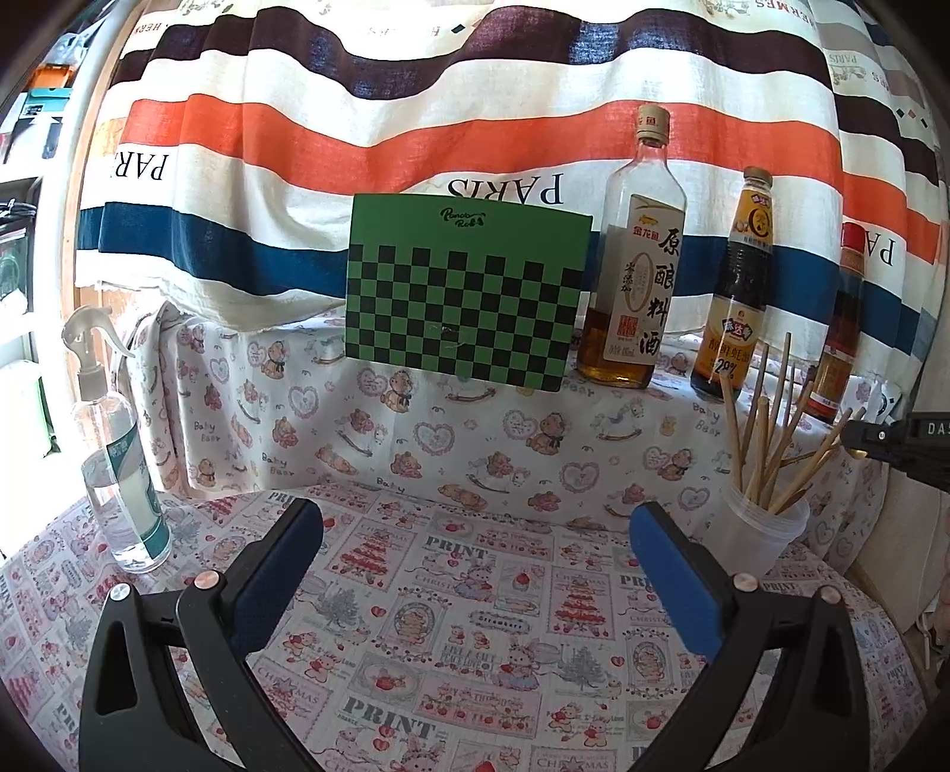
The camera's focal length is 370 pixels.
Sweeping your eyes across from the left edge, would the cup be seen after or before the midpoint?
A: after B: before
A

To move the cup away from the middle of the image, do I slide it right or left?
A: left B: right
B

